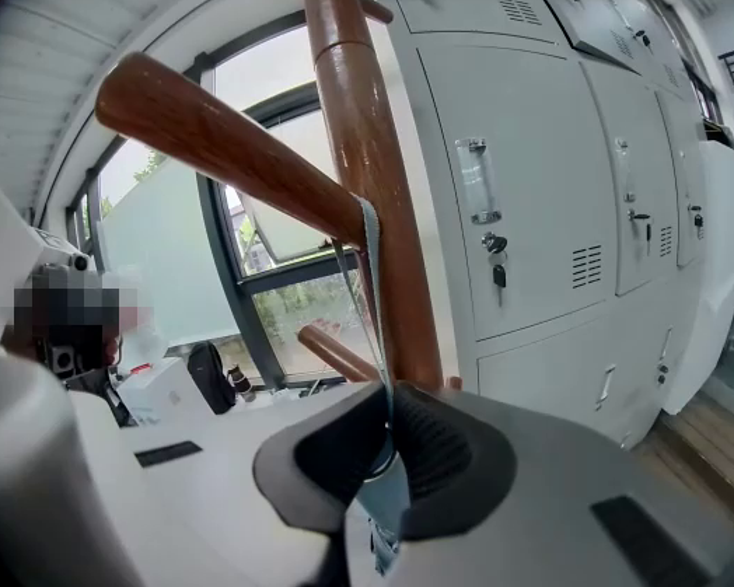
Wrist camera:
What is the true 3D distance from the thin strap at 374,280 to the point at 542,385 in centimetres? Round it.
41 cm
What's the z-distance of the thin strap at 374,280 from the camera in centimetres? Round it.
11 cm
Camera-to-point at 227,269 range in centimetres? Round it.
102 cm
